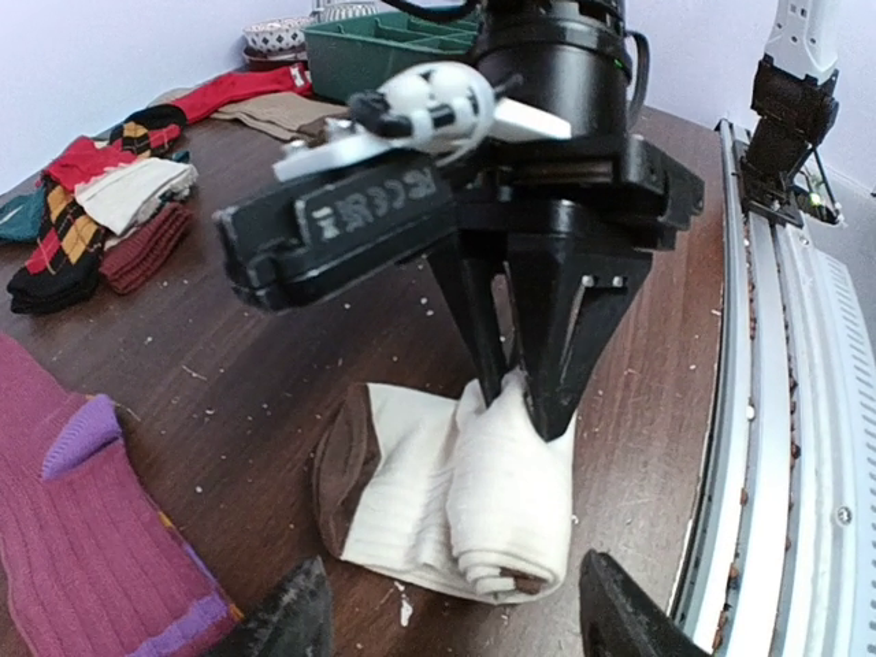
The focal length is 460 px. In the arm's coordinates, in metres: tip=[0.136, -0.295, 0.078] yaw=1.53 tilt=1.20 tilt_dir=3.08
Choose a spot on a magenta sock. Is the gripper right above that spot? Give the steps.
Magenta sock: pixel (107, 582)
Spot straight below the gripper: (443, 622)
Offset right in the image: about -0.130 m
Offset up in the image: about -0.008 m (measured parallel to the ground, though from here the point appears above the landing spot)
Image right, in the arm's axes = (cos(yaw), sin(yaw)) = (cos(1.53), sin(1.53)) = (0.041, 0.999)
Image up, in the arm's axes = (-sin(yaw), cos(yaw)) = (-0.999, 0.041)
Move = offset right * image right + offset up * image up = -0.130 * (0.041, 0.999) + (-0.008) * (-0.999, 0.041) = (0.003, -0.130) m
Target = tip + move = (0.136, -0.295) + (0.003, -0.130) = (0.139, -0.425) m
Length of the move = sqrt(0.003^2 + (-0.130)^2) = 0.130 m
Lined up (within 0.02 m)? 0.130 >= 0.02, so no
